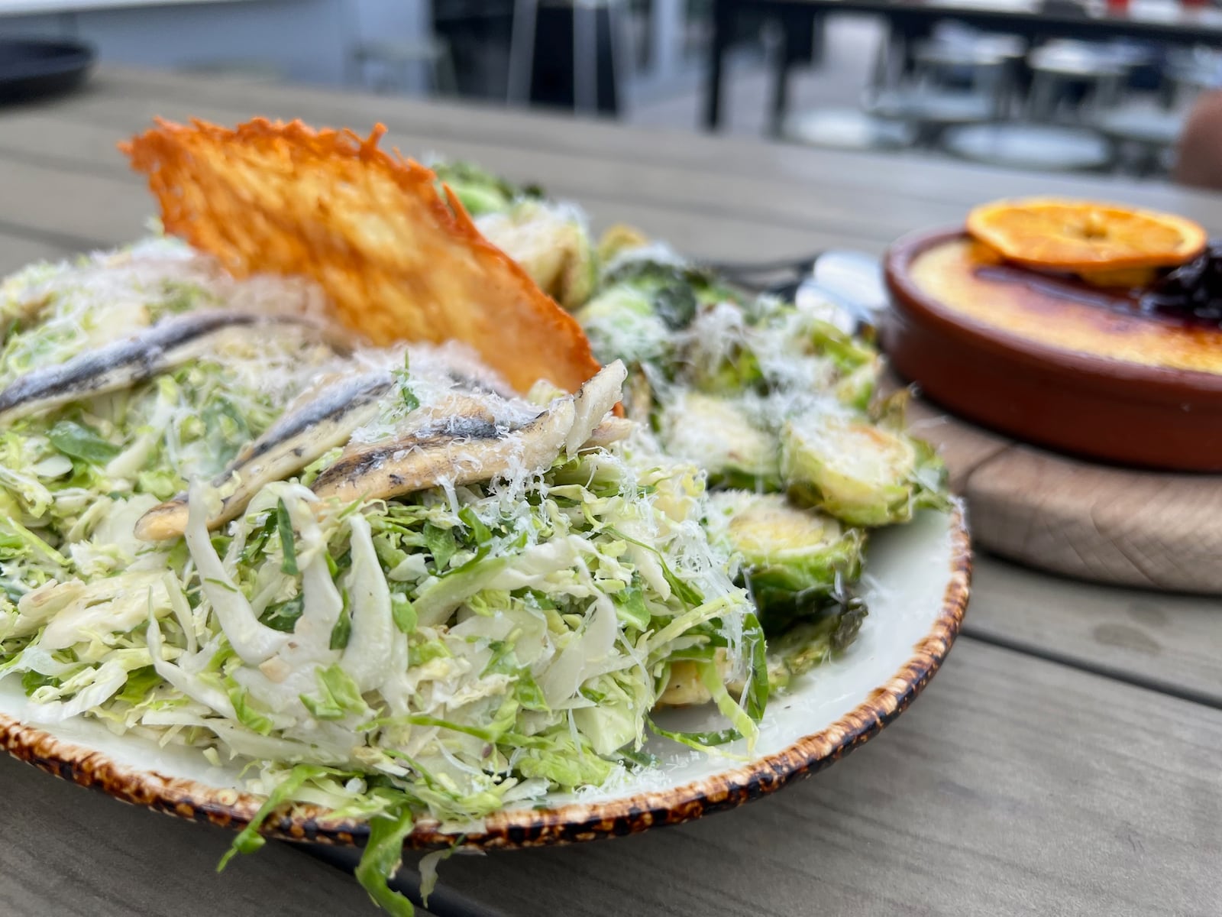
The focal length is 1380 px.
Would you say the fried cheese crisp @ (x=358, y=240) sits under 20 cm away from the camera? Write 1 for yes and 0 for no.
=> 0
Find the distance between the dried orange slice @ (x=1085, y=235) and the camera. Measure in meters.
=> It's 0.431 m away.
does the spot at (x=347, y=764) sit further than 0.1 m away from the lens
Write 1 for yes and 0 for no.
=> 1
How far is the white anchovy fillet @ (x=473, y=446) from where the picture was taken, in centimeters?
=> The depth is 26.9 cm.
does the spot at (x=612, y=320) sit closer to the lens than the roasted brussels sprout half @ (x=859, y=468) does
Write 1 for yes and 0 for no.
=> 0
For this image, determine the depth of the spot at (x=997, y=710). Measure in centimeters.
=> 30.6 cm, roughly.
